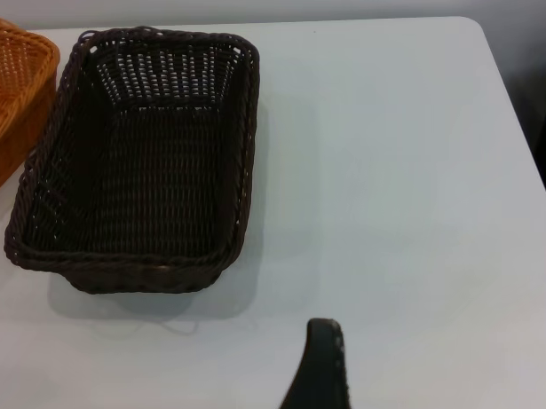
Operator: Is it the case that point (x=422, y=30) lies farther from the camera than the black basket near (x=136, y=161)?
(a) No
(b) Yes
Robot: b
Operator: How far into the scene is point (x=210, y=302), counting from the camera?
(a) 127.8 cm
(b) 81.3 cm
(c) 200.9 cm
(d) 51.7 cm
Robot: d
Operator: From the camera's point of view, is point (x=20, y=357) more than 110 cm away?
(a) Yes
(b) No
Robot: b
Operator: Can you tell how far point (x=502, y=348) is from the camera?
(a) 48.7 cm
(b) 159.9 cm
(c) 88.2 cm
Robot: a
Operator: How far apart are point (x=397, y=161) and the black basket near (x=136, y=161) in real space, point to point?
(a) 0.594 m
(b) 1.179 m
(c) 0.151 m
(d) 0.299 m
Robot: d
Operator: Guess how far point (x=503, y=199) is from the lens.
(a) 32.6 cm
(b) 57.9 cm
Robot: b
